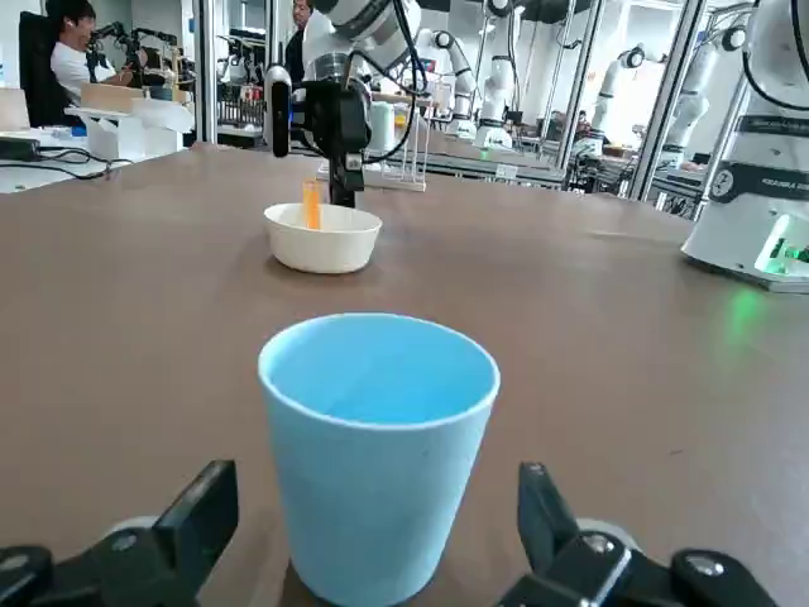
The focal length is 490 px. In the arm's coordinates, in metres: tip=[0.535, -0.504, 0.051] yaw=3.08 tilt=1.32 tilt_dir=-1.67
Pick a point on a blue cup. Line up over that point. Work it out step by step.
Blue cup: at (379, 469)
Going straight down, the gripper lands at: (366, 590)
Offset right in the image ≈ -0.001 m
Offset up in the image ≈ -0.018 m (as if seen from straight overhead; perspective puts the point's pixel above the landing spot)
Image right, in the arm's axes = (cos(yaw), sin(yaw)) = (cos(3.08), sin(3.08)) = (-0.998, 0.062)
Image up, in the arm's axes = (-sin(yaw), cos(yaw)) = (-0.062, -0.998)
Move = offset right × image right + offset up × image up = -0.001 × (-0.998, 0.062) + (-0.018) × (-0.062, -0.998) = (0.002, 0.018) m
Goal = tip + move = (0.535, -0.504) + (0.002, 0.018) = (0.537, -0.486) m
Length of the move = √(0.002² + 0.018²) = 0.018 m
Lined up to begin with (within 0.02 m)? 0.018 < 0.02, so yes
